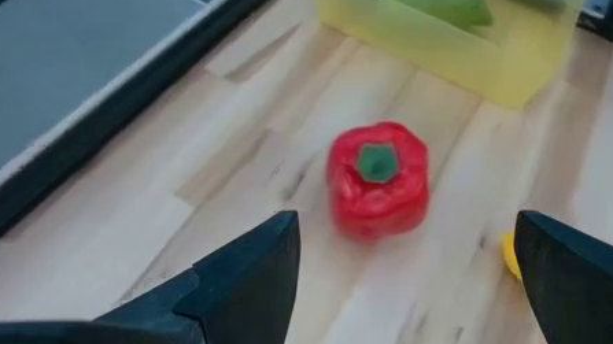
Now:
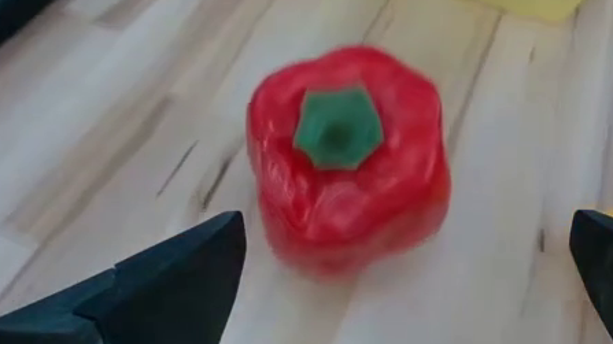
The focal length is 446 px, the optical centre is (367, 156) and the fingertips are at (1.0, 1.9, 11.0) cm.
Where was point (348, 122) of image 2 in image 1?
[383, 160]
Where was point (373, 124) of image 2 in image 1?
[394, 162]
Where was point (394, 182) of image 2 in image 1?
[402, 192]
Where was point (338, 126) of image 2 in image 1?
[377, 162]
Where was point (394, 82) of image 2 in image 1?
[406, 143]
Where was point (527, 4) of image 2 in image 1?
[496, 95]
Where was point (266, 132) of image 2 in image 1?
[341, 160]
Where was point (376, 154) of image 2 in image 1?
[394, 177]
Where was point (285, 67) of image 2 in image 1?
[353, 128]
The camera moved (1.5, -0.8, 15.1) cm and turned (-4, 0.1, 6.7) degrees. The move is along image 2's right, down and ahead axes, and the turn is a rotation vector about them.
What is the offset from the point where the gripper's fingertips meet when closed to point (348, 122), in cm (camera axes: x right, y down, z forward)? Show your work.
Match in image 1: (383, 160)
Lens distortion: small
Corrected for the turn = (383, 160) rotated by (4, -0.1, -6.7) degrees = (381, 127)
Parallax in x = 381 − 348 = 33 px
Pixels from centre = 381 − 367 = 14 px
Depth = (focal length × move right − pixels from centre × move ahead) ÷ parallax = (446 × 1.5 − 14 × 15.1) ÷ 33 = (669 − 211.4) ÷ 33 = 457.6 ÷ 33 = 13.9 cm
Right of the camera = (x − centre x) × depth ÷ focal length = (348 − 367) × 13.9 ÷ 446 = -0.6 cm
Down from the camera = (y − centre y) × depth ÷ focal length = (122 − 156) × 13.9 ÷ 446 = -1.1 cm
From the fingertips = (right, down, depth) − fingertips = (-0.6, -1.1, 13.9) − (1.0, 1.9, 11.0) = (-1.6, -3.0, 2.9) cm
Between the fingers? no
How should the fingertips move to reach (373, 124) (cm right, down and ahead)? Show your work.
Match in image 1: (394, 162)
Lens distortion: small
Corrected for the turn = (394, 162) rotated by (4, -0.1, -6.7) degrees = (392, 128)
Parallax in x = 392 − 373 = 19 px
Pixels from centre = 392 − 367 = 25 px
Depth = (focal length × move right − pixels from centre × move ahead) ÷ parallax = (446 × 1.5 − 25 × 15.1) ÷ 19 = (669 − 377.5) ÷ 19 = 291.5 ÷ 19 = 15.3 cm
Right of the camera = (x − centre x) × depth ÷ focal length = (373 − 367) × 15.3 ÷ 446 = 0.2 cm
Down from the camera = (y − centre y) × depth ÷ focal length = (124 − 156) × 15.3 ÷ 446 = -1.1 cm
From the fingertips = (right, down, depth) − fingertips = (0.2, -1.1, 15.3) − (1.0, 1.9, 11.0) = (-0.8, -3.0, 4.3) cm
Between the fingers? no
